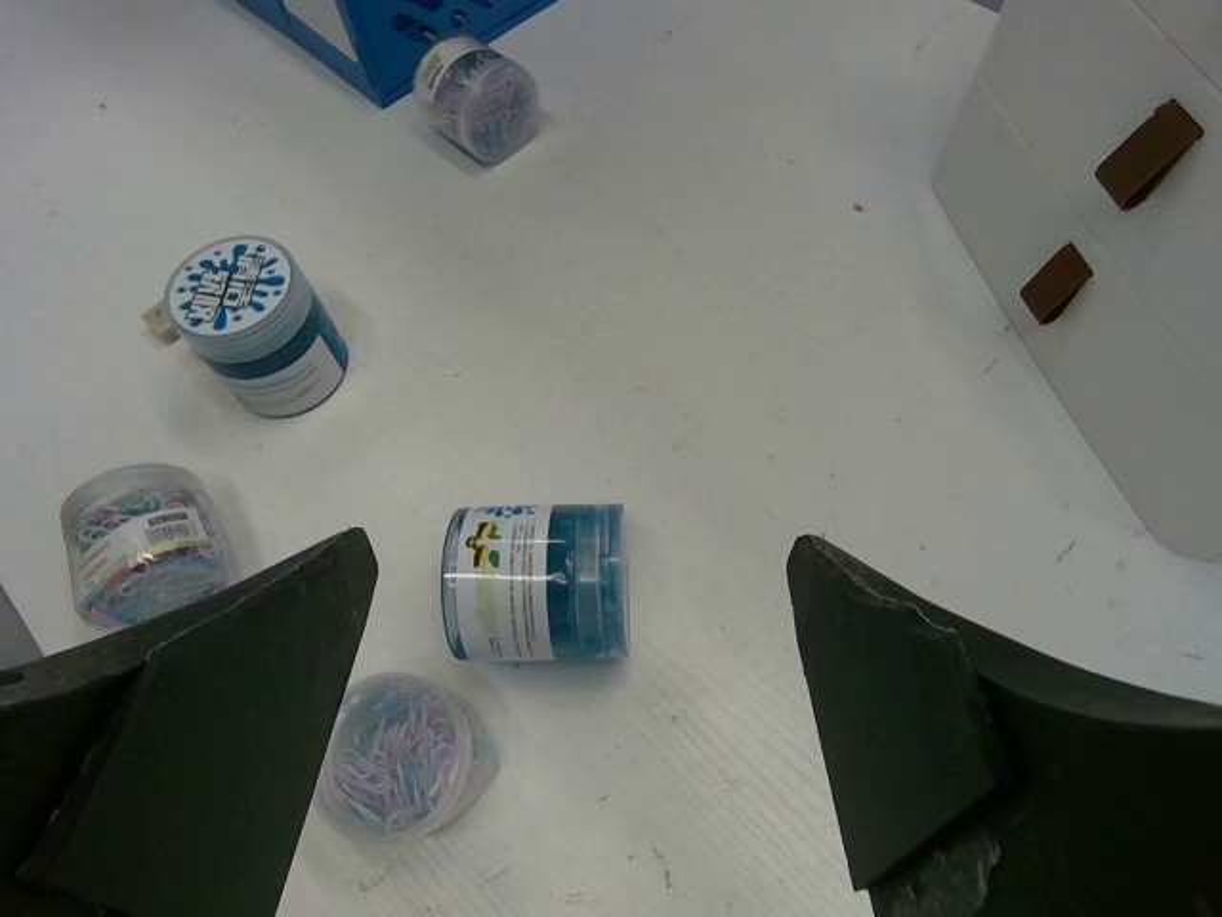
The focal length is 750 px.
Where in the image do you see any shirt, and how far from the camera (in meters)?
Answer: no shirt visible
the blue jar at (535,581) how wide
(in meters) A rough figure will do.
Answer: roughly 0.07 metres
